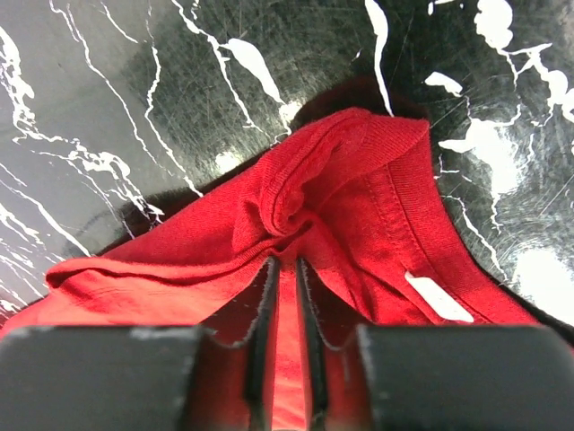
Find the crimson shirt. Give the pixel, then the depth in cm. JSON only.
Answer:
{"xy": [341, 171], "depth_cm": 13.0}

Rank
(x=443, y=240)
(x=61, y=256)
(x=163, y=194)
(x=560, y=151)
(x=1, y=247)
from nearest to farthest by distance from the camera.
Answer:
(x=560, y=151), (x=443, y=240), (x=163, y=194), (x=61, y=256), (x=1, y=247)

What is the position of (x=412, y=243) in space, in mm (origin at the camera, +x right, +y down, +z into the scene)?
(50, 10, 144)

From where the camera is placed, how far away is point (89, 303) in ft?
0.737

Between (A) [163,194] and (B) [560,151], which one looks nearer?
(B) [560,151]

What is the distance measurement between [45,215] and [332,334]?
0.244 meters

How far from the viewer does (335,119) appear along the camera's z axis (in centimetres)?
11.3

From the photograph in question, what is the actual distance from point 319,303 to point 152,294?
0.143 m

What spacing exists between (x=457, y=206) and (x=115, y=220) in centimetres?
19.1

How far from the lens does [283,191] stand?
12.1 centimetres

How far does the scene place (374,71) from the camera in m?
0.115

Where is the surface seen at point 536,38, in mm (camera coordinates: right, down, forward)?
(68, -50, 96)

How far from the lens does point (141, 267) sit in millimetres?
183

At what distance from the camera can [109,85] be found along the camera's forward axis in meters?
0.153

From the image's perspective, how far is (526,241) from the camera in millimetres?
135

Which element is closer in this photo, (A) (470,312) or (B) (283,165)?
(B) (283,165)

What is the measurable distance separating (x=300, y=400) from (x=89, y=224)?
19.4 cm

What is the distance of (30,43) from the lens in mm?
153
